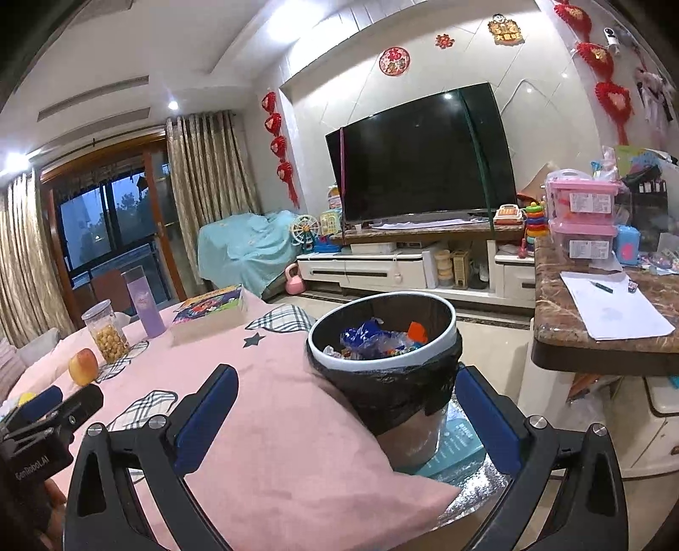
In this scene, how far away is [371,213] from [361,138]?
507 millimetres

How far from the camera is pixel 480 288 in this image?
122.0cm

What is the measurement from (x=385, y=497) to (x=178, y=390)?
0.33m

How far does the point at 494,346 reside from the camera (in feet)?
3.10

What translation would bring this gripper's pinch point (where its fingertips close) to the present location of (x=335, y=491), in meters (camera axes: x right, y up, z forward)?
(-0.009, -0.115, 0.029)

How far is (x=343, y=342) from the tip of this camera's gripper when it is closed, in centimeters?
24.0

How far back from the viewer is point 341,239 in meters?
1.72

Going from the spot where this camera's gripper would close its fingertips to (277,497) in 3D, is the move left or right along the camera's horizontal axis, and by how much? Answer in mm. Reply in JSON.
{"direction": "left", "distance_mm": 55}

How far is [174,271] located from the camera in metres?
2.38

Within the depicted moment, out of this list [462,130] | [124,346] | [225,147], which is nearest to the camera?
[124,346]

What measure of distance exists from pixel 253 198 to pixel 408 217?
202.0cm

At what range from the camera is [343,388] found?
0.906 ft

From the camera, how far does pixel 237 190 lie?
2.63 meters

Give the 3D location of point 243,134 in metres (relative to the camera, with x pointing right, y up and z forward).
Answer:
(-1.226, 1.913, 2.551)

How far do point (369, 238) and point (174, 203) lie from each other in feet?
7.23

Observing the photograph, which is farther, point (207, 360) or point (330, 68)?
point (330, 68)

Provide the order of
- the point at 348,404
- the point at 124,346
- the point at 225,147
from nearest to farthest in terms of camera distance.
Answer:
1. the point at 348,404
2. the point at 124,346
3. the point at 225,147

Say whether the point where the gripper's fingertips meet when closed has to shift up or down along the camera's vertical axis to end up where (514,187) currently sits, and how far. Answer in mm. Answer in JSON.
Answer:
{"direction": "up", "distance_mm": 553}

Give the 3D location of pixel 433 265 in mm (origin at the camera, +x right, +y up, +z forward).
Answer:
(470, 152, 1345)

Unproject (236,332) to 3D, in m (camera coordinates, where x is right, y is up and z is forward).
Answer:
(-0.217, -0.078, 0.488)

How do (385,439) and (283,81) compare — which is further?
(283,81)

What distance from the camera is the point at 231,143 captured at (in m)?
2.45

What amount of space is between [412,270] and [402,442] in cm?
118.7

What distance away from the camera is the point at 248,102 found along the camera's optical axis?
2.28 meters

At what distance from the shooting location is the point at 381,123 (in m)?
1.32

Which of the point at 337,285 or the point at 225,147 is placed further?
the point at 225,147

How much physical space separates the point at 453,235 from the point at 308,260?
1144 millimetres
